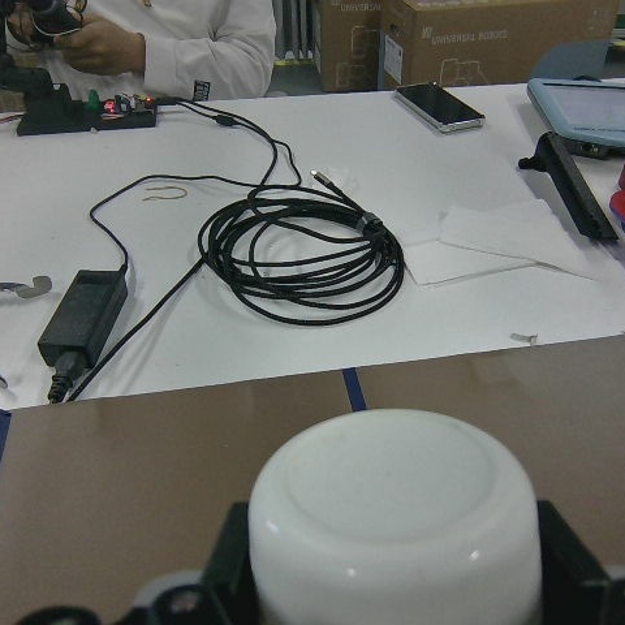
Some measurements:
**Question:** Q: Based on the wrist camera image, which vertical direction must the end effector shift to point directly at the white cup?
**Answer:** Up

